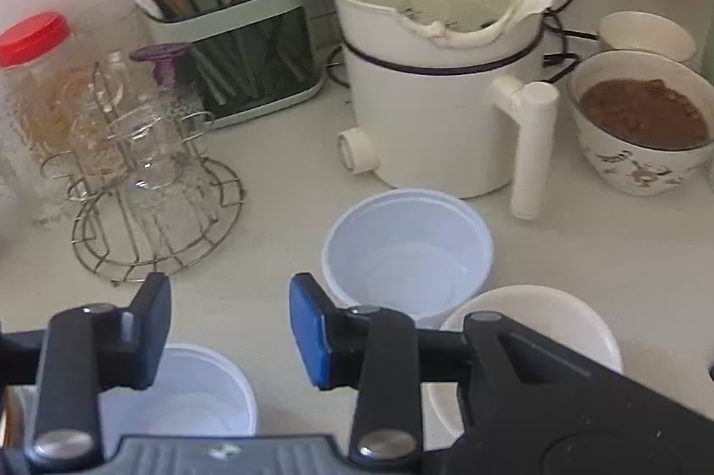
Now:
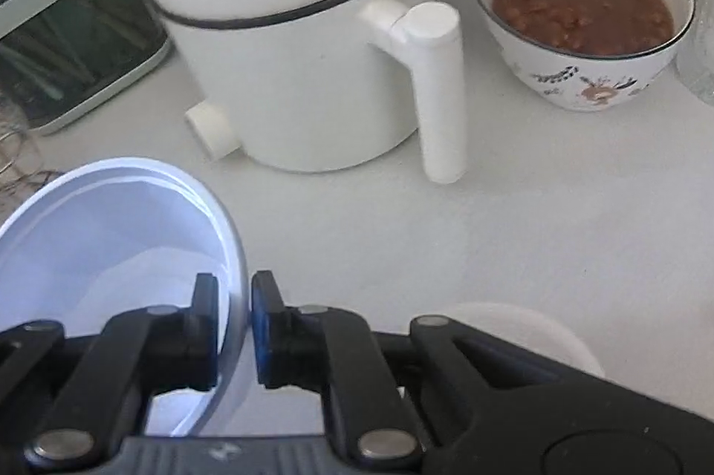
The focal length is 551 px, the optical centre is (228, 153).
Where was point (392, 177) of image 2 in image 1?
[485, 212]
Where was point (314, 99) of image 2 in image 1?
[445, 137]
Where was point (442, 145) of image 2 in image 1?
[528, 187]
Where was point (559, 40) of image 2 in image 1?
[622, 135]
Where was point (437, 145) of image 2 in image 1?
[526, 186]
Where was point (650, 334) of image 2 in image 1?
[654, 351]
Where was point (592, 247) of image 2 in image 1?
[620, 285]
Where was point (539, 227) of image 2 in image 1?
[584, 265]
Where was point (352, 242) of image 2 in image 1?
[448, 250]
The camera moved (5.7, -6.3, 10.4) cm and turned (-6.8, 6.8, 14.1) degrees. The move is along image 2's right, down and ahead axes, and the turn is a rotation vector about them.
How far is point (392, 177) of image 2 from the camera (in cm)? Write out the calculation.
In image 1: (485, 212)
Lens distortion: too large to triangulate
Depth by eye ≈ 33.3 cm
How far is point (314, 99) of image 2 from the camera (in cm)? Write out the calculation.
In image 1: (445, 137)
Lens distortion: too large to triangulate
Depth by eye ≈ 29.9 cm
